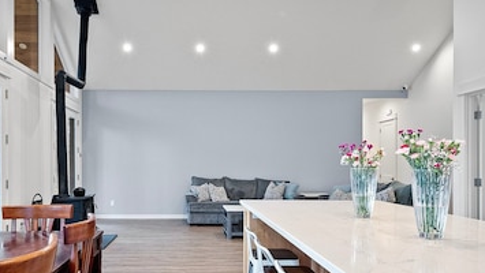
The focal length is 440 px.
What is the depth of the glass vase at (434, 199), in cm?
186.1
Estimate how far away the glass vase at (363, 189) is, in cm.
263.5
